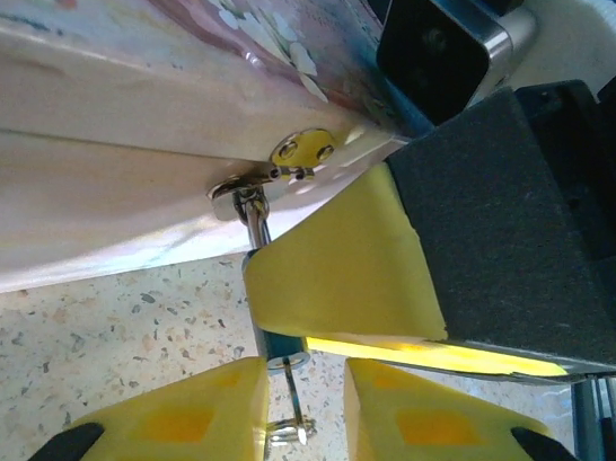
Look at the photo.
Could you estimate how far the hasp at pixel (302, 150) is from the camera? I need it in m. 0.112 m
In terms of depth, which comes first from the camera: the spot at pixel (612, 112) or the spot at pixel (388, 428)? The spot at pixel (388, 428)
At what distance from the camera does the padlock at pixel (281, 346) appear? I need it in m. 0.099 m
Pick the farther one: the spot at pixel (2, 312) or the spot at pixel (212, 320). The spot at pixel (212, 320)
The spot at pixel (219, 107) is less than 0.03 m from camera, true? No
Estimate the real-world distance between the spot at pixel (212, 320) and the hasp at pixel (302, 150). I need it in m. 0.077 m
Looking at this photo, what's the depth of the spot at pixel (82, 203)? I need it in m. 0.084 m
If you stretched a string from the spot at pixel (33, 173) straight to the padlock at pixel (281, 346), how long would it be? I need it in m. 0.060 m
